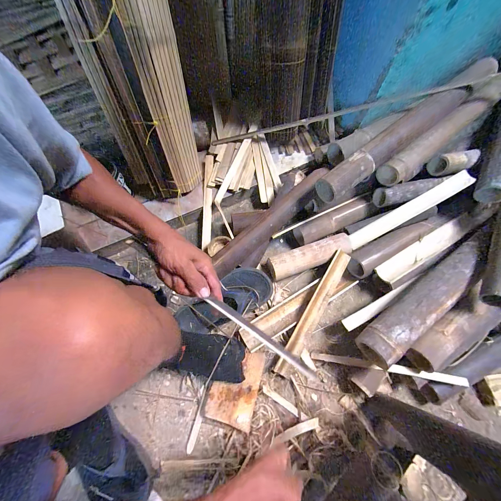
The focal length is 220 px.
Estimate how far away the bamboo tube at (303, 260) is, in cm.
63.8
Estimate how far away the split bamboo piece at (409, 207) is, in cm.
62.2
